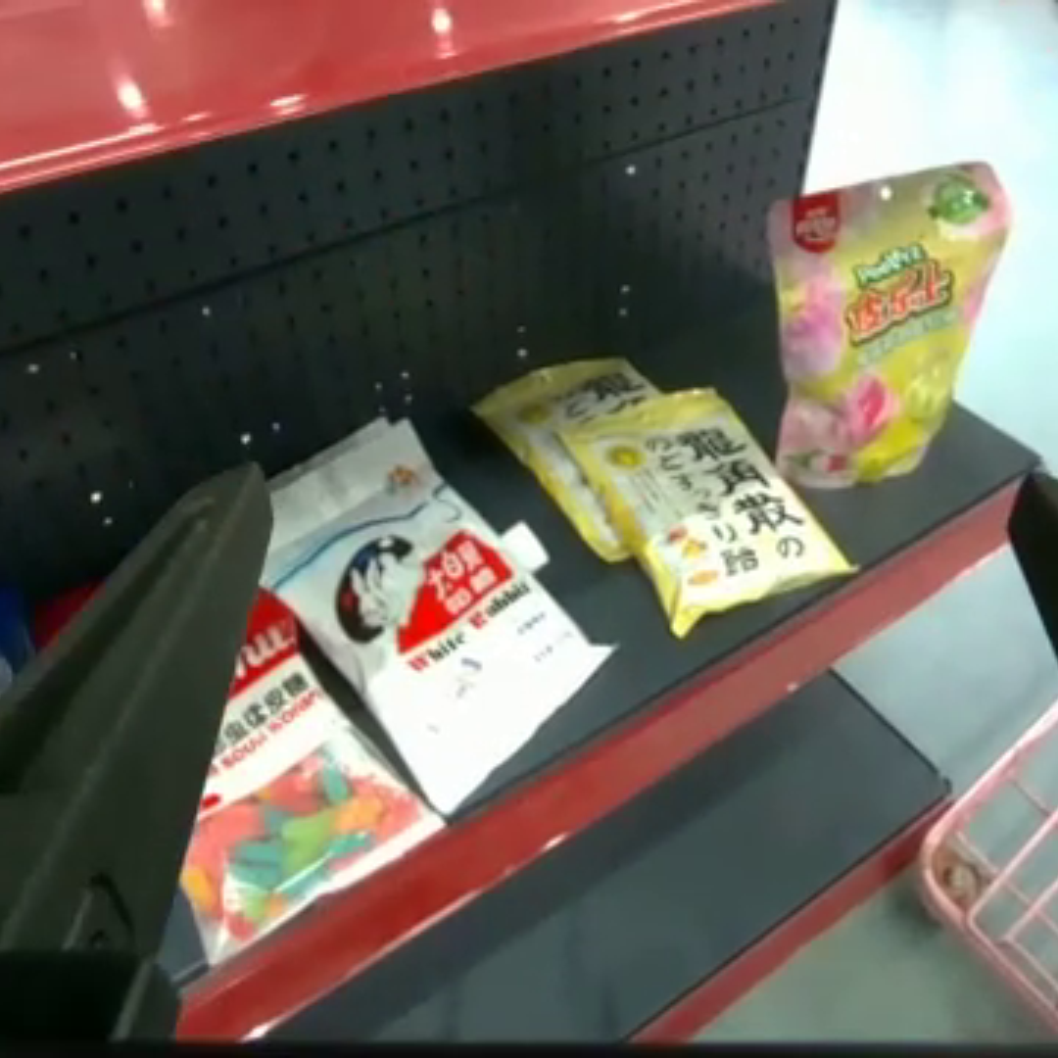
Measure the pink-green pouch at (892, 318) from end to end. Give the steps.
Real size ~ 19.4 cm
Endpoints: (887, 177), (899, 474)
Size in pixels = sqrt((899 - 887)**2 + (474 - 177)**2) = 297 px
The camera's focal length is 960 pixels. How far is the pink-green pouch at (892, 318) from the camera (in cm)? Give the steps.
Depth = focal length * real size / size in pixels = 960 * 19.4 / 297 = 62.7 cm
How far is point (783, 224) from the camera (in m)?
0.560
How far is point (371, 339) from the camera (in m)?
0.623
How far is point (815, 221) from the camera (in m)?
0.564
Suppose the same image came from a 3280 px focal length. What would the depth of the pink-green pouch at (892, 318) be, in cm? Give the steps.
Depth = focal length * real size / size in pixels = 3280 * 19.4 / 297 = 214.2 cm
